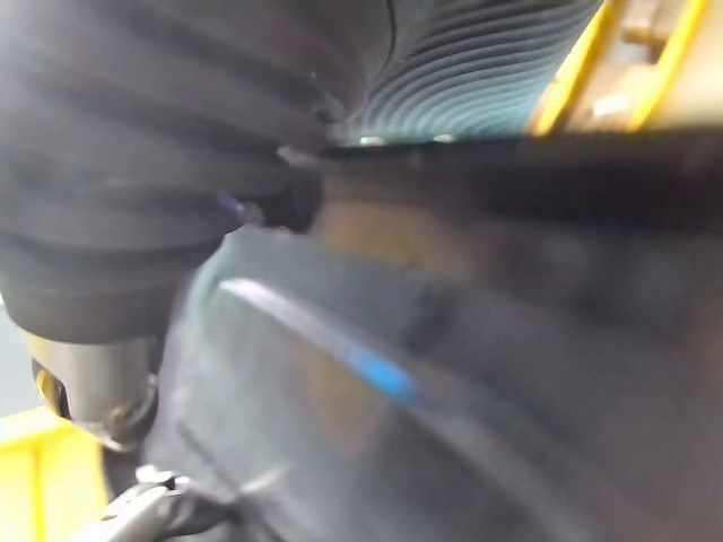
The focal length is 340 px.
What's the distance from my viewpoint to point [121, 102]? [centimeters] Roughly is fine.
8 cm

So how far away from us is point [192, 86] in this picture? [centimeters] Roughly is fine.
9 cm

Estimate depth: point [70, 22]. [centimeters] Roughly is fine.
7 cm

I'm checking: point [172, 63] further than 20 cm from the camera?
no

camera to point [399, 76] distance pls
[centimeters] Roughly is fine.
15 cm

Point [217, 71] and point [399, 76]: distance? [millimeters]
95 mm

